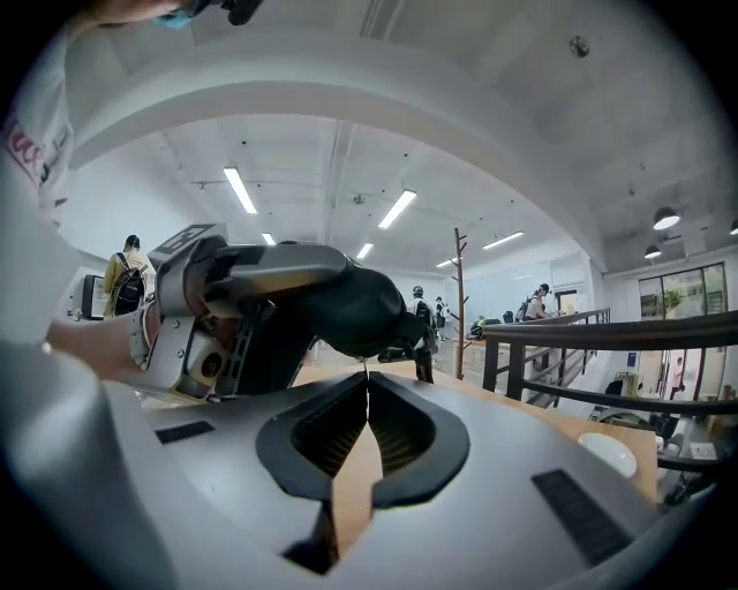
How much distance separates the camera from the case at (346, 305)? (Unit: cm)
Estimated at 11.2 cm.

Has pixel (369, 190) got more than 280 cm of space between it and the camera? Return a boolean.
True

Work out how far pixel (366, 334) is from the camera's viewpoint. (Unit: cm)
It's roughly 10.9 cm from the lens.

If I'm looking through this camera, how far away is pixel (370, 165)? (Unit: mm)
It's roughly 2934 mm from the lens.

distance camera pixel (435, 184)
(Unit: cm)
About 330.3 cm from the camera.

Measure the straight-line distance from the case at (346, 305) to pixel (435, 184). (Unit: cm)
Looks like 418.0 cm.

